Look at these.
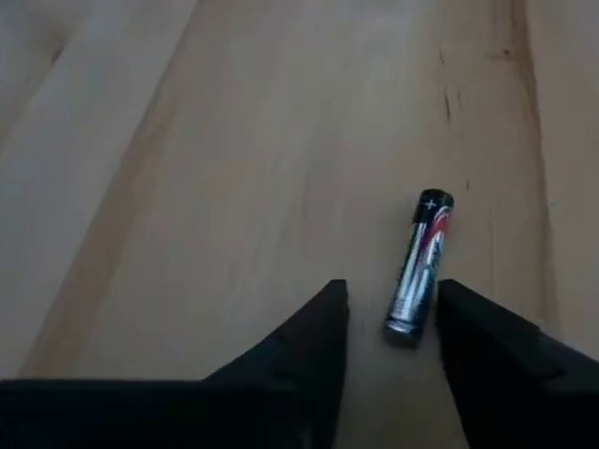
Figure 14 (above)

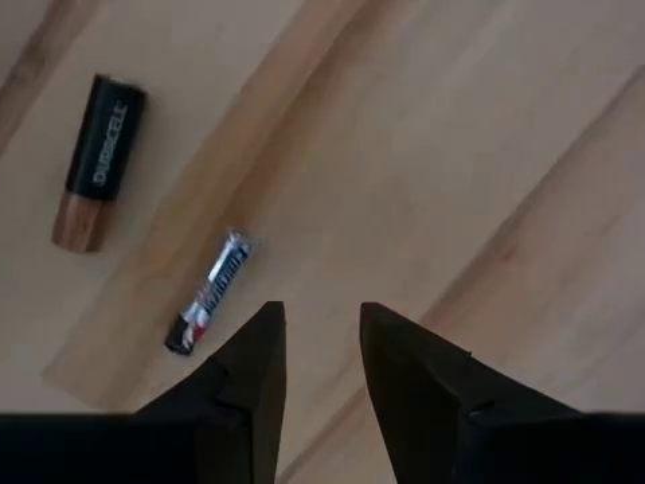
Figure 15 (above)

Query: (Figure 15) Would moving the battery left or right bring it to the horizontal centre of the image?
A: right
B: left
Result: A
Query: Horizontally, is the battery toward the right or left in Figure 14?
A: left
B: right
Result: B
